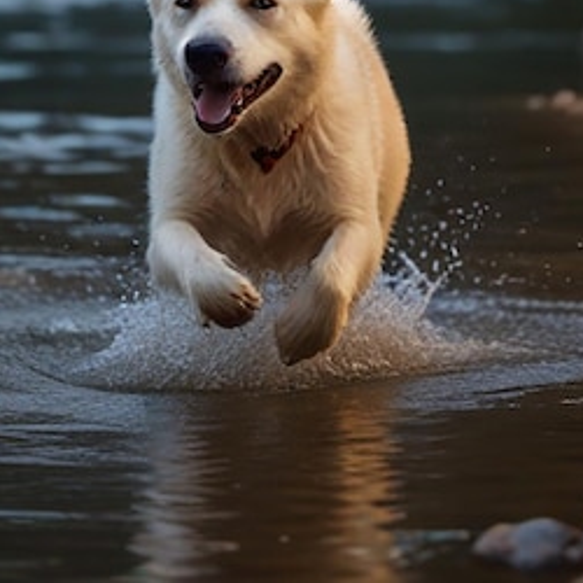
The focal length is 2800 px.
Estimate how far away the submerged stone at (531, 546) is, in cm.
593.0
